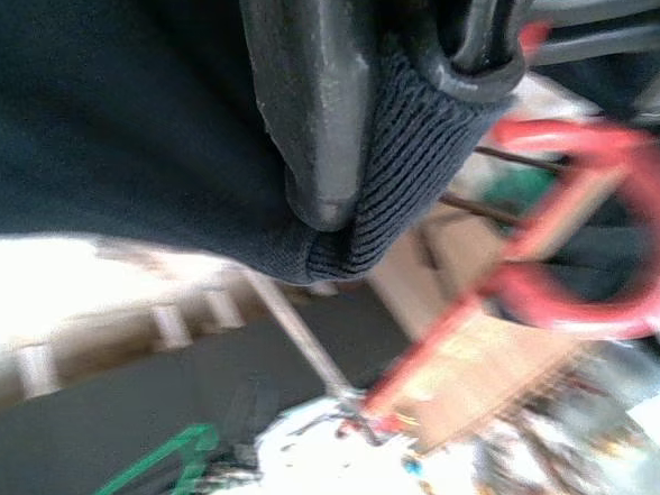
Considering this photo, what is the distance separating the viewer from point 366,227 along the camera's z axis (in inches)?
2.95

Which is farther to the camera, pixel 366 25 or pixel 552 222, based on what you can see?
pixel 552 222

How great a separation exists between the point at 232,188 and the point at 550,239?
0.604 m

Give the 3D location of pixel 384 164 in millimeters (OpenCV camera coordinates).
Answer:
(8, -12, 65)

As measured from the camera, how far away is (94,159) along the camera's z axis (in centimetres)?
8.6

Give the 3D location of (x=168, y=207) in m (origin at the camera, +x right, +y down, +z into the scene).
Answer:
(-0.031, -0.008, 0.086)

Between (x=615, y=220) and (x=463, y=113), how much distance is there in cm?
61.2

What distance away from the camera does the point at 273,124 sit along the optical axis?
0.066 metres

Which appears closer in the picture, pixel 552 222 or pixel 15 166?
pixel 15 166

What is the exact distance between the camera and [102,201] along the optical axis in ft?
0.281

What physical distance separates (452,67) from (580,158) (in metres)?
0.539

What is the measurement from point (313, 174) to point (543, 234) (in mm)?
577

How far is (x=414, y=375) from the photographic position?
2.698 ft

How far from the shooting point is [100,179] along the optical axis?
0.086 m

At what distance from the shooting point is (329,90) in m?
0.062

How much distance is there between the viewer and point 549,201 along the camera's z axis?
22.01 inches

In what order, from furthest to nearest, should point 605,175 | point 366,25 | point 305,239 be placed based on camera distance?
point 605,175, point 305,239, point 366,25

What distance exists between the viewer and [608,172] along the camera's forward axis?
1.746 feet

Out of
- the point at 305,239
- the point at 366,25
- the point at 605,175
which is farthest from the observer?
the point at 605,175

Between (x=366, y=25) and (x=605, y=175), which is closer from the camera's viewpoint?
(x=366, y=25)

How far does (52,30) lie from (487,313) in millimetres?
677

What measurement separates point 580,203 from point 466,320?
9.37 inches

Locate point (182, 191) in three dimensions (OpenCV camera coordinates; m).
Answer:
(-0.029, -0.011, 0.087)
